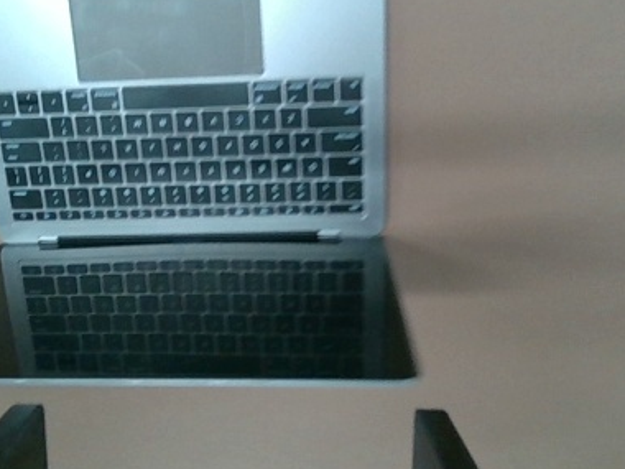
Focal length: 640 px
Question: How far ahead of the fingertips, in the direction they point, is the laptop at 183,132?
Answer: I'd say 0.316 m.

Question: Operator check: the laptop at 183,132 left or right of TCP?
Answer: Left.

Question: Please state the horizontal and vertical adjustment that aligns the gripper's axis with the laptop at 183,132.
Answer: It's 0.055 m left and 0.067 m up.

